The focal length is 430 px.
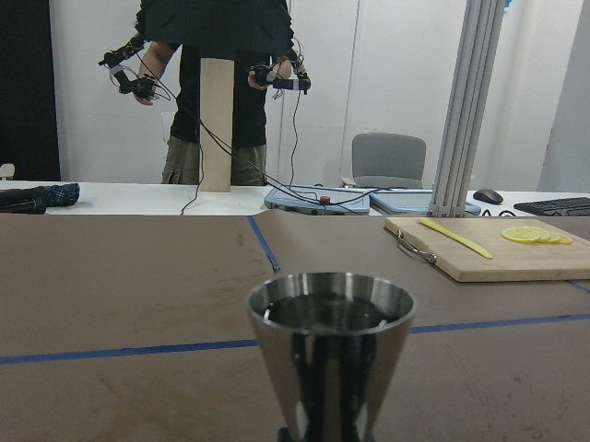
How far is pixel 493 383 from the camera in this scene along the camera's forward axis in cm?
36.4

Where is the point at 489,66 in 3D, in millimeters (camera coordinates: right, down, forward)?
(352, -284, 775)

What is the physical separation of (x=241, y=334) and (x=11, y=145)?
7.517 ft

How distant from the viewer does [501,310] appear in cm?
49.5

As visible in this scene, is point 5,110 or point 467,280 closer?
point 467,280

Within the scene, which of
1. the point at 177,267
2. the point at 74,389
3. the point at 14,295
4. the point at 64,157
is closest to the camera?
the point at 74,389

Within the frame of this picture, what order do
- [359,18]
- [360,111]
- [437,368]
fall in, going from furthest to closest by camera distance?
[360,111] → [359,18] → [437,368]

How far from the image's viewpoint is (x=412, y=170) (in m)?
2.517

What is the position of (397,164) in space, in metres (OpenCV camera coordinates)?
(0.595, -0.345, 2.496)

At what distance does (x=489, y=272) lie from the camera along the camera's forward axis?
1.850 ft

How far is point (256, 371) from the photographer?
35.3 centimetres

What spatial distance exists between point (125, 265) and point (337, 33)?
2.425m

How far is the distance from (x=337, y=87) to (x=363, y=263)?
2.290 metres

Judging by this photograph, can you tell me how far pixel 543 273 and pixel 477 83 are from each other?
37.4 cm

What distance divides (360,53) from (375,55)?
0.102m

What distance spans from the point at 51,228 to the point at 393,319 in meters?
0.586

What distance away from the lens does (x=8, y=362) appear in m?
0.339

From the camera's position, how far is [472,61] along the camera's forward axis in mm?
759

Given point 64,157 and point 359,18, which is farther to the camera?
point 359,18

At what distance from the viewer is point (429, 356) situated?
0.394m

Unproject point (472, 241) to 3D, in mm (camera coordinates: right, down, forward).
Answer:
(278, 29, 673)

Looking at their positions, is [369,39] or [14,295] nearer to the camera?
[14,295]

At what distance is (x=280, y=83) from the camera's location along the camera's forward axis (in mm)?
1406
